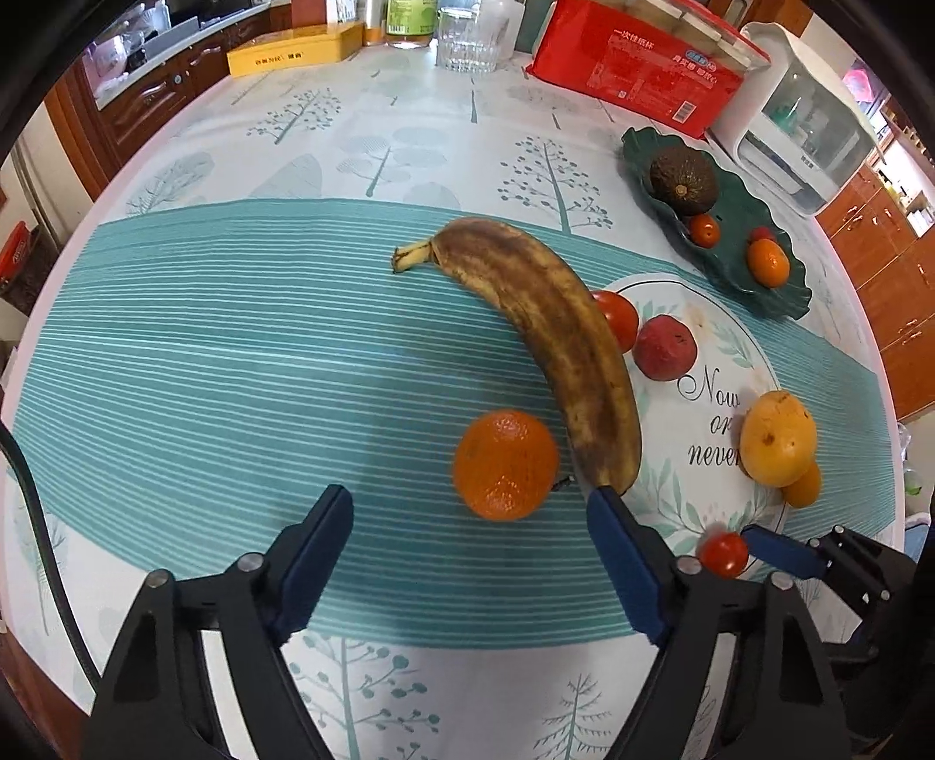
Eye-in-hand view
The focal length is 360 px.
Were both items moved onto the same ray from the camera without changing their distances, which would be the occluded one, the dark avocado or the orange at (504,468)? the dark avocado
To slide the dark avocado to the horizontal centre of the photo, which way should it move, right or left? left
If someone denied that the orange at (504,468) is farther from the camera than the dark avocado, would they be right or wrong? right
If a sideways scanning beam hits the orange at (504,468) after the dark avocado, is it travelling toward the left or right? left
